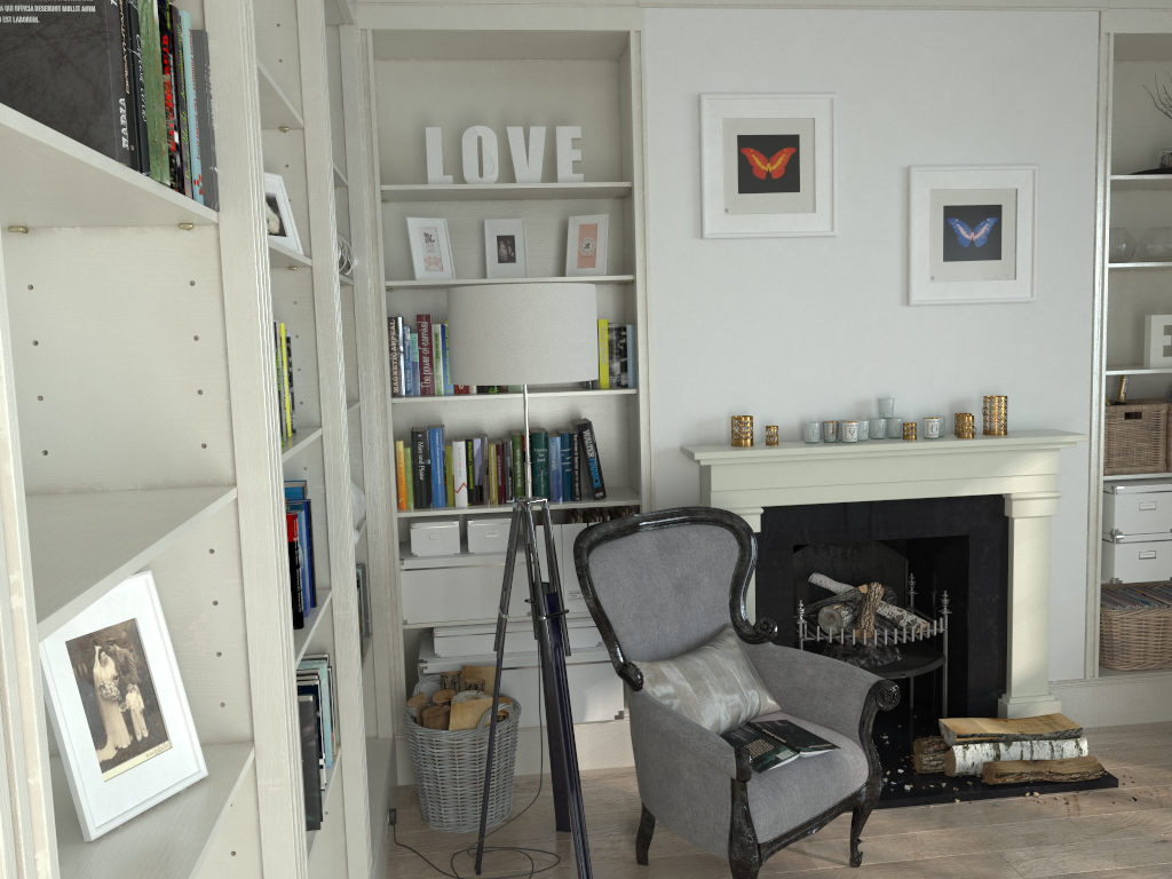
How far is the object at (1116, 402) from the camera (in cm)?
416.1
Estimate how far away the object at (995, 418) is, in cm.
370.4
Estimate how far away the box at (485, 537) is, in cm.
382.8
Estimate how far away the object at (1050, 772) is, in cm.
346.3
